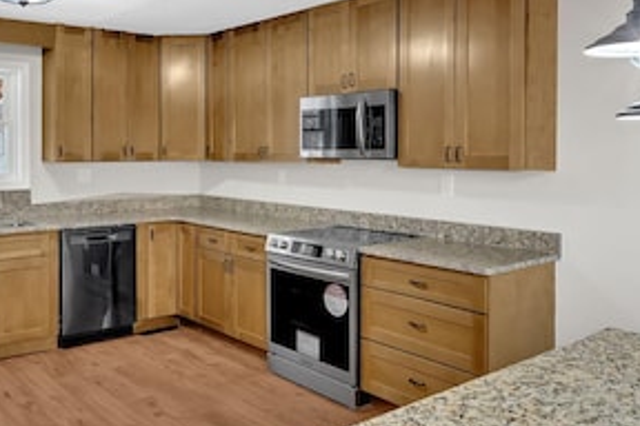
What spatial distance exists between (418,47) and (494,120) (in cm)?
63

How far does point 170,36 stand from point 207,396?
2936 millimetres

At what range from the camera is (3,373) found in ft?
12.9

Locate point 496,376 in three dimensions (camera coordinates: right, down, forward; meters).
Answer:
(0.42, 0.40, 1.72)

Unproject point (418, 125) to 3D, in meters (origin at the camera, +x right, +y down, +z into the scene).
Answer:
(0.54, -0.52, 3.76)

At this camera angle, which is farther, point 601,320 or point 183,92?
point 183,92

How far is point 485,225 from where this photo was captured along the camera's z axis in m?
3.85

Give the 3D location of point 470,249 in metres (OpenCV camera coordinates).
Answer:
(0.80, 0.19, 3.74)

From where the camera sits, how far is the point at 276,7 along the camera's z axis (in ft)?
13.9

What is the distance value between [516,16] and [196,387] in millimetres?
2753

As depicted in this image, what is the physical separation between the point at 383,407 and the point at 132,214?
8.41 feet

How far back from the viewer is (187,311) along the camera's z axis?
502 centimetres

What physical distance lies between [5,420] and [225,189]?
279 cm

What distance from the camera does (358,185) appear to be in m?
4.50

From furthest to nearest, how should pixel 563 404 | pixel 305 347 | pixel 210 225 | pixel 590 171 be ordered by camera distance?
pixel 210 225
pixel 305 347
pixel 590 171
pixel 563 404

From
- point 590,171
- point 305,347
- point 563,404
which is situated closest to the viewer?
point 563,404

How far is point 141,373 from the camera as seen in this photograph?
13.3 feet

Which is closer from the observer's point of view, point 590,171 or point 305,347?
point 590,171

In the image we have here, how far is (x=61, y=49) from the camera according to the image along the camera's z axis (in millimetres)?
4521

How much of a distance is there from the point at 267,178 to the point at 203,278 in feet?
3.17

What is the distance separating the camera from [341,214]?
4612mm

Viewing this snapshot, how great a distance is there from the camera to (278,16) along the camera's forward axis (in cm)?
453

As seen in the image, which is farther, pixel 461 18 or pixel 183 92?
pixel 183 92
